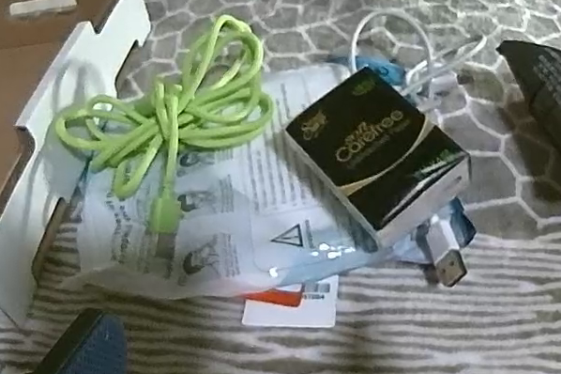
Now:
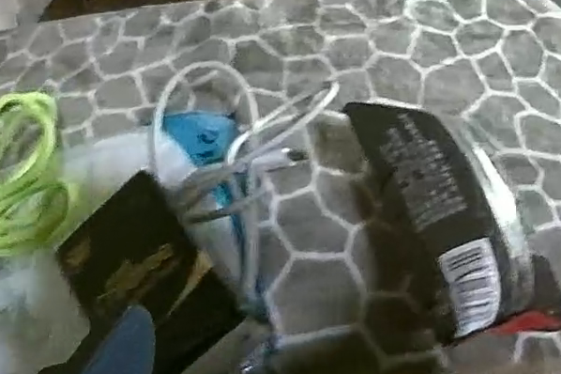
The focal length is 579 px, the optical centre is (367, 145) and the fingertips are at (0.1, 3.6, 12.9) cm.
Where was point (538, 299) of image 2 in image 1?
out of view
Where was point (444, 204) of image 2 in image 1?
out of view
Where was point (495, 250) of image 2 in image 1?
out of view
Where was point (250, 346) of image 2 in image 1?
[457, 190]
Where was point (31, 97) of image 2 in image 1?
[238, 22]
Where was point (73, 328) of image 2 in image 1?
[283, 199]
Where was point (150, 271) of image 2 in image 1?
[385, 128]
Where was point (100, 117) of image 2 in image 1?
[274, 59]
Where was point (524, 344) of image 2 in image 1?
out of view
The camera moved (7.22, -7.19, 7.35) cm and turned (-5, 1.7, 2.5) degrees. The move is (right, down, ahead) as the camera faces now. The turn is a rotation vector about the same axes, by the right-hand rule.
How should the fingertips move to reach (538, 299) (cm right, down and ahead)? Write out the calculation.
In image 1: out of view, so can't triangulate
Estimated depth ≈ 19.2 cm
Right of the camera ≈ 6.0 cm
Down from the camera ≈ 5.4 cm
Offset = (right, down, depth) - fingertips = (6.0, 5.4, 19.2) - (0.1, 3.6, 12.9) = (5.9, 1.8, 6.3) cm
If I closed now, would that point be between the fingertips? no
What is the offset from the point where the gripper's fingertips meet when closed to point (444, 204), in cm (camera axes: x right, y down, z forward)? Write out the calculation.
In image 1: out of view, so can't triangulate
Estimated depth ≈ 19.9 cm
Right of the camera = (x - centre x) · depth / focal length = (444 - 367) · 19.9 / 579 = 2.6 cm
Down from the camera = (y - centre y) · depth / focal length = (204 - 145) · 19.9 / 579 = 2.0 cm
Offset = (right, down, depth) - fingertips = (2.6, 2.0, 19.9) - (0.1, 3.6, 12.9) = (2.5, -1.6, 7.0) cm
If I closed now, would that point be between the fingertips? no
